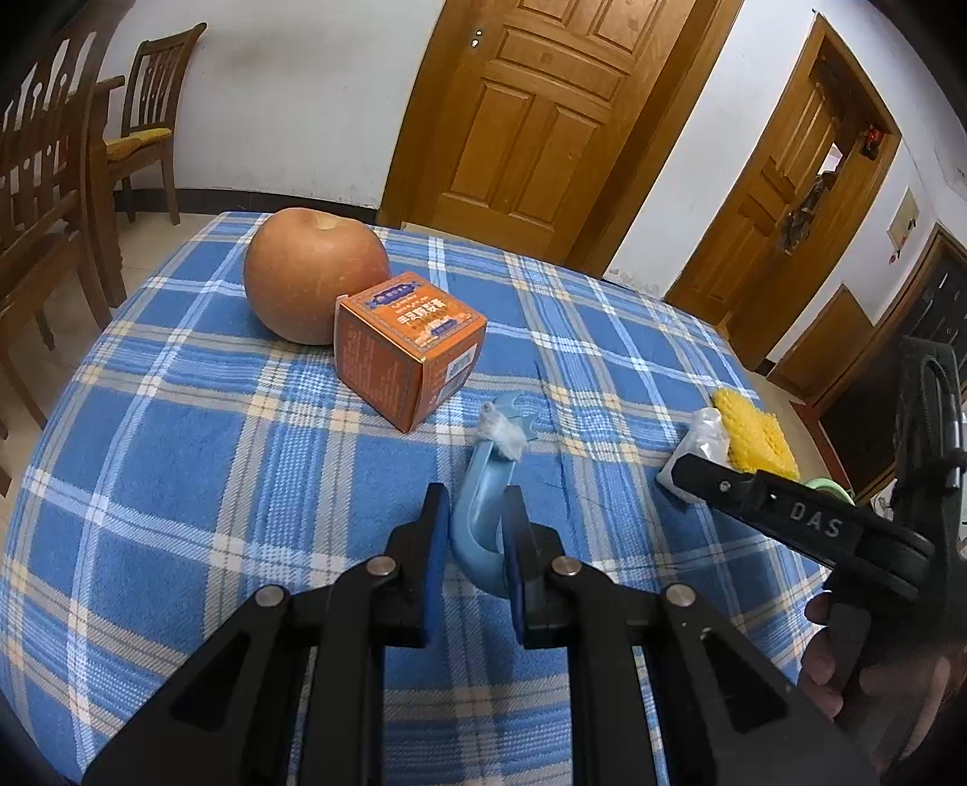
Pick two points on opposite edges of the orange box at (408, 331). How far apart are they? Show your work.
Physical span: about 6.0 cm
Endpoints: (356, 393), (444, 291)
Apparent span = sqrt((444 - 356)^2 + (393 - 291)^2) = 135 px
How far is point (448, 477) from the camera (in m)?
0.153
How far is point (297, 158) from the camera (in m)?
1.084
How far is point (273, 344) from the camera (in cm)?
16.8
